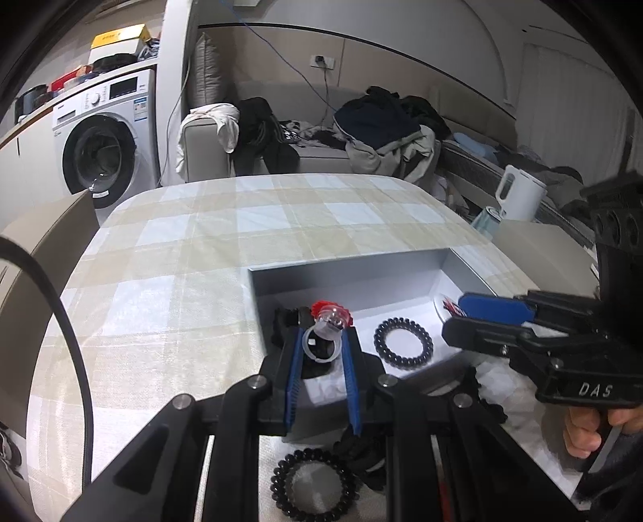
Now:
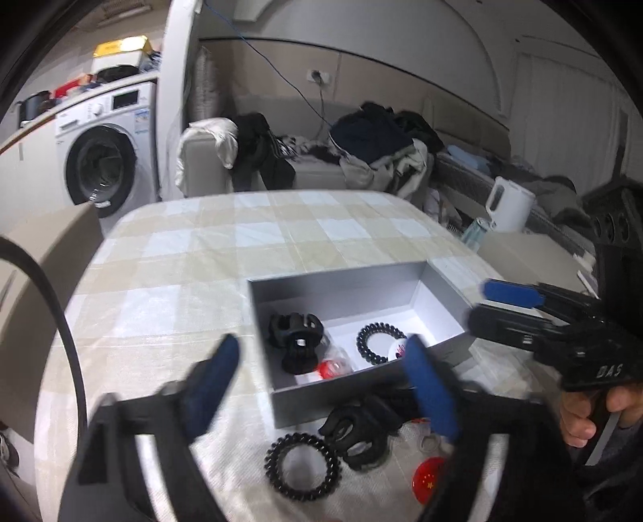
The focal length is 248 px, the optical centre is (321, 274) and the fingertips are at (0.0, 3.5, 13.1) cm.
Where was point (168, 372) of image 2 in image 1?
[161, 376]
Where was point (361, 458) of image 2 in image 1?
[382, 477]
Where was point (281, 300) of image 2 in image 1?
[287, 292]
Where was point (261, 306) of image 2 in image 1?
[264, 299]
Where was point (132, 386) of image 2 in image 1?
[122, 391]
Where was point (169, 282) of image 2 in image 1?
[163, 273]
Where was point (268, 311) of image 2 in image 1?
[272, 304]
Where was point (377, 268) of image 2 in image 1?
[392, 256]
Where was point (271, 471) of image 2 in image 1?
[278, 492]
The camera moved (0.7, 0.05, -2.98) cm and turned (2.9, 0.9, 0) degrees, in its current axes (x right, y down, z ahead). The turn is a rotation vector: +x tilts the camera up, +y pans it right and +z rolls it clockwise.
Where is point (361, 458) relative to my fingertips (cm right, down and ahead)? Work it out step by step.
In image 1: (382, 477)
Lens distortion: too large to triangulate
Estimated depth ≈ 12.4 cm
Right of the camera ≈ 2.5 cm
Down from the camera ≈ 11.7 cm
Offset = (right, down, depth) - fingertips = (2.5, 11.7, 12.4) - (0.0, 3.5, 13.1) = (2.5, 8.2, -0.7) cm
Would closing now pinch that exact spot? no
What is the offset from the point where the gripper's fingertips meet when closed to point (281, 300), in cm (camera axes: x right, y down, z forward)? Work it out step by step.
In image 1: (287, 292)
Lens distortion: small
Corrected for the turn = (287, 292) rotated by (-2.9, -0.9, 0) degrees = (283, 305)
Disparity in y = 305 - 300 = 5 px, too small to triangulate
Estimated depth ≈ 20.7 cm
Right of the camera = (x - centre x) × depth / focal length = (281 - 321) × 20.7 / 248 = -3.3 cm
Down from the camera = (y - centre y) × depth / focal length = (300 - 274) × 20.7 / 248 = 2.2 cm
Offset = (right, down, depth) - fingertips = (-3.3, 2.2, 20.7) - (0.0, 3.5, 13.1) = (-3.3, -1.3, 7.6) cm
Would closing now pinch that exact spot? no
